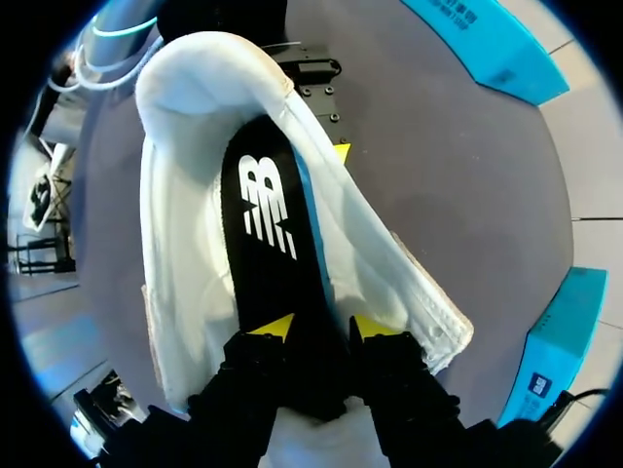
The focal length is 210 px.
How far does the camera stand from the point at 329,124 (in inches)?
4.07

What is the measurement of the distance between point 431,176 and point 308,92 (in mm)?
127

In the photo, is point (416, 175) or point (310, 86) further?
point (416, 175)

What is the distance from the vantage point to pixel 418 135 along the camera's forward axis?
0.160 meters

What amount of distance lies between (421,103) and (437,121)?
2.5 cm

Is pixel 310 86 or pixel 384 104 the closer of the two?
pixel 310 86

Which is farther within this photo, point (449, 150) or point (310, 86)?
point (449, 150)

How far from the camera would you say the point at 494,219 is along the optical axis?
17.1 cm

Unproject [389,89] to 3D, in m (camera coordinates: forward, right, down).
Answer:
(0.157, 0.065, -0.150)

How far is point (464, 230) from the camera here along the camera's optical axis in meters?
0.166

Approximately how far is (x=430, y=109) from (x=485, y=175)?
0.094 m

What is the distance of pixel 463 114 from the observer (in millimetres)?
166

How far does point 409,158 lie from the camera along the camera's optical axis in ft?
0.522

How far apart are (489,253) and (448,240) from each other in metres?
0.068

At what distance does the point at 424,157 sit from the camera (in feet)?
0.527

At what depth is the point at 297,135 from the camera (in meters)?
0.067

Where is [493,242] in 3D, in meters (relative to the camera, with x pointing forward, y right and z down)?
(0.171, 0.186, 0.003)
